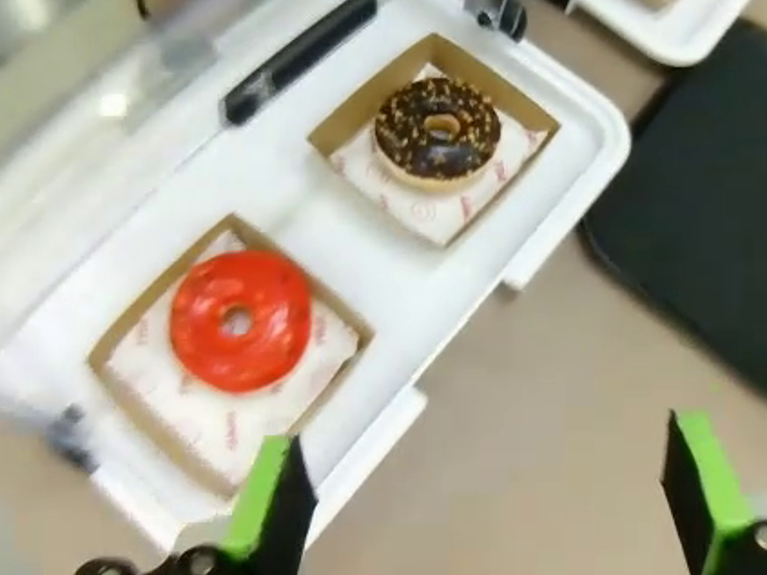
A gripper closing on the crumb-topped donut seen at (439, 127) needs an opening of about 0.091 m.
Weighing the crumb-topped donut seen at (439, 127) against the red-glazed donut seen at (242, 305) for camera distance, the nearer is the red-glazed donut.
